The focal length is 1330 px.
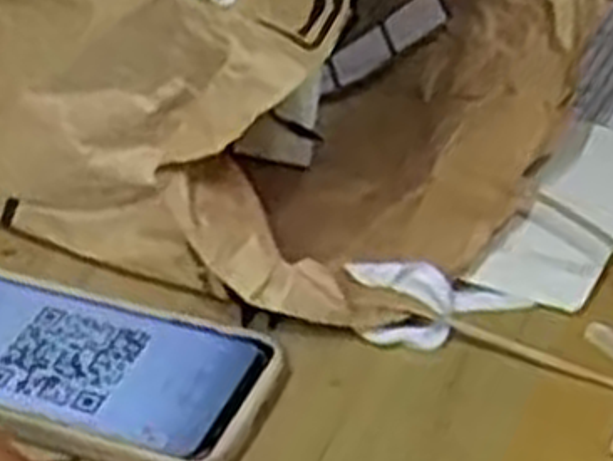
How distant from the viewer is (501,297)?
0.558m

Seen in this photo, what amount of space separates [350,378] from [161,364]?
74 mm

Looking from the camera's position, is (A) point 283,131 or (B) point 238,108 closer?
(B) point 238,108

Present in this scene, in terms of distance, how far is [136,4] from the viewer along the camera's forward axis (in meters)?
0.499

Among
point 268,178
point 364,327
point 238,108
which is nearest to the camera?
point 238,108

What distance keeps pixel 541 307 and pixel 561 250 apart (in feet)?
0.107

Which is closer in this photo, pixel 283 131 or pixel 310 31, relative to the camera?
pixel 310 31

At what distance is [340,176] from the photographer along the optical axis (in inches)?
24.71

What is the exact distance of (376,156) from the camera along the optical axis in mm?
639

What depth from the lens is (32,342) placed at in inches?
20.76

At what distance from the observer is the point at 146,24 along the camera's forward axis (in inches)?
19.87

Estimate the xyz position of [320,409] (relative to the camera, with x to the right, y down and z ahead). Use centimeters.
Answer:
(0.5, 6.8, 50.7)

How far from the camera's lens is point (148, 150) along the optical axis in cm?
54.6

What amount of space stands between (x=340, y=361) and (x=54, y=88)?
16.2 centimetres

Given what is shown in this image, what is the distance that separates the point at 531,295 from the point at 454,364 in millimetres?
58

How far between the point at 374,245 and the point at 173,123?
0.112 metres

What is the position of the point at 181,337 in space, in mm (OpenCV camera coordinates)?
(-49, 42, 527)

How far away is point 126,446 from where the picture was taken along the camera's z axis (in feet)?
1.563

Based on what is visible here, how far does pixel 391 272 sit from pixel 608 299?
9.0 cm

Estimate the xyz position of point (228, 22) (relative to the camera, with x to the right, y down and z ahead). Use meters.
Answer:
(-0.029, -0.076, 0.486)

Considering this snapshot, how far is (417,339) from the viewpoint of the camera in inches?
21.02

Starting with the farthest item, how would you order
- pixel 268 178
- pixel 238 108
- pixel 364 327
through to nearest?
1. pixel 268 178
2. pixel 364 327
3. pixel 238 108
